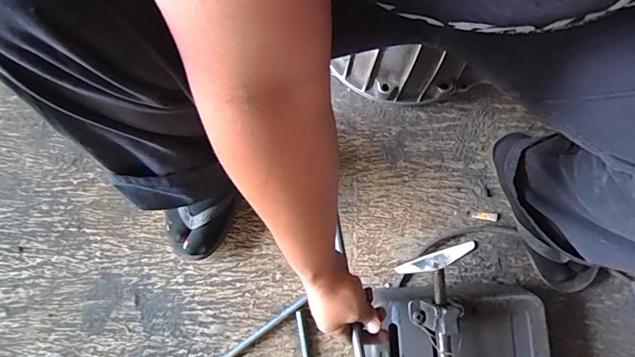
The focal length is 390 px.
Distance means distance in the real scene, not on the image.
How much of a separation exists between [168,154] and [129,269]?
32.7 cm

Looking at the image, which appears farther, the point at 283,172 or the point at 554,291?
the point at 554,291

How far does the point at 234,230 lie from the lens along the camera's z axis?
630 millimetres

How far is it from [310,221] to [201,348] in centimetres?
38.9

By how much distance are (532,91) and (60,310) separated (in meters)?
0.712

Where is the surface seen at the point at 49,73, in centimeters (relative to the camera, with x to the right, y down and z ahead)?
(-15.8, -6.2, 23.0)

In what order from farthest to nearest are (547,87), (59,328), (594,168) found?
(59,328) > (594,168) > (547,87)

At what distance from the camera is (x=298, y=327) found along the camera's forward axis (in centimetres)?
60.4

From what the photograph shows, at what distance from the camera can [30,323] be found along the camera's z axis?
601 millimetres

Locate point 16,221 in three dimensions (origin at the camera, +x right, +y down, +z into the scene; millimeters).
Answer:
(-482, 70, 624)

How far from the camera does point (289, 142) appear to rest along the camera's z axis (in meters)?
0.272

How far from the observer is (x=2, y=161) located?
2.082 ft

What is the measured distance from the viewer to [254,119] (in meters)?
0.252

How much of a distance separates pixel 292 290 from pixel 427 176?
11.42 inches

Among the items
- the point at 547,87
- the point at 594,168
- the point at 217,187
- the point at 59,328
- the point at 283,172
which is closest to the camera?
the point at 283,172

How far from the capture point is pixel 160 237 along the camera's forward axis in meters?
0.629

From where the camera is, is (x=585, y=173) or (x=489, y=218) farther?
(x=489, y=218)

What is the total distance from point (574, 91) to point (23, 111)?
781 mm

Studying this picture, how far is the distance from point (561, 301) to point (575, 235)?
210 millimetres

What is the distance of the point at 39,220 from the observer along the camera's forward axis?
62.5 cm

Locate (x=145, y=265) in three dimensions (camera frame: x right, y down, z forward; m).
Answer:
(-0.275, 0.139, 0.622)

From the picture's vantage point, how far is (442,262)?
0.517m

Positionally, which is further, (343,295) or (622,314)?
(622,314)
